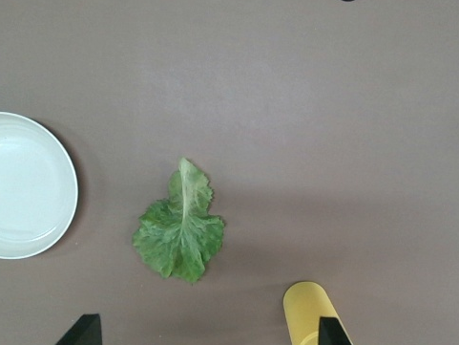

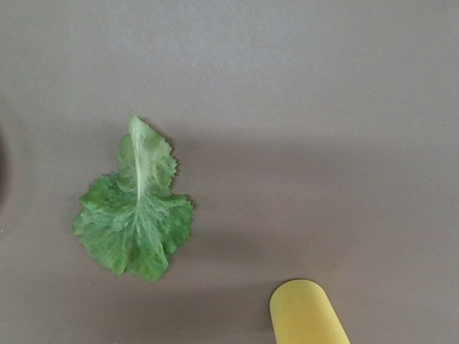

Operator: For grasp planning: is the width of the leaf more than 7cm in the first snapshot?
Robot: Yes.
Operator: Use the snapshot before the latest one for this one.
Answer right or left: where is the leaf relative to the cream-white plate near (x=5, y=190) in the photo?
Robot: Right.
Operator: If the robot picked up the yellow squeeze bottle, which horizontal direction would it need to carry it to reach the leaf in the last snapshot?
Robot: Left.
